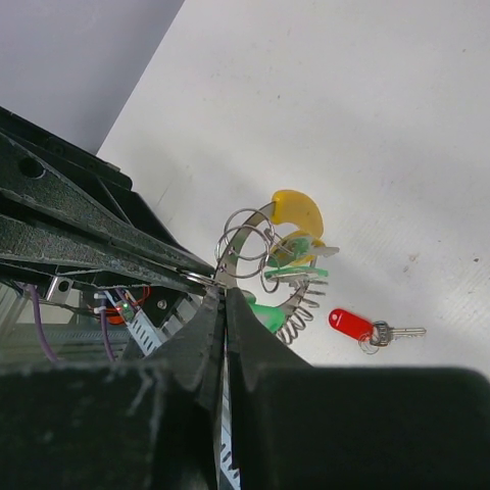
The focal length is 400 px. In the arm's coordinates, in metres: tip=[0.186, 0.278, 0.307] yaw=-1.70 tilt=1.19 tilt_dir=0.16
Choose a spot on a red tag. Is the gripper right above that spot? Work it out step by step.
Red tag: at (345, 322)
Where the gripper would land: (402, 321)
Error right in the picture ≈ -0.055 m
Error up in the picture ≈ 0.000 m
Picture right, in the arm's axes = (cos(yaw), sin(yaw)) = (cos(-1.70), sin(-1.70)) = (-0.129, -0.992)
Picture up, in the arm's axes = (-sin(yaw), cos(yaw)) = (0.992, -0.129)
Move = error right * picture right + error up * picture up = -0.055 * (-0.129, -0.992) + 0.000 * (0.992, -0.129) = (0.007, 0.055) m
Goal = tip + move = (0.186, 0.278) + (0.007, 0.055) = (0.193, 0.333) m
Length of the move = sqrt(0.007^2 + 0.055^2) = 0.055 m
Lined up (within 0.02 m)? 0.055 >= 0.02, so no
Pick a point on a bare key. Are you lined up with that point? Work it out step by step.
Bare key: at (384, 334)
Where the gripper would land: (402, 321)
Error right in the picture ≈ -0.018 m
Error up in the picture ≈ -0.013 m
Picture right, in the arm's axes = (cos(yaw), sin(yaw)) = (cos(-1.70), sin(-1.70)) = (-0.129, -0.992)
Picture up, in the arm's axes = (-sin(yaw), cos(yaw)) = (0.992, -0.129)
Move = error right * picture right + error up * picture up = -0.018 * (-0.129, -0.992) + (-0.013) * (0.992, -0.129) = (-0.011, 0.020) m
Goal = tip + move = (0.186, 0.278) + (-0.011, 0.020) = (0.175, 0.298) m
Length of the move = sqrt((-0.011)^2 + 0.020^2) = 0.023 m
Lined up (within 0.02 m)? 0.023 >= 0.02, so no
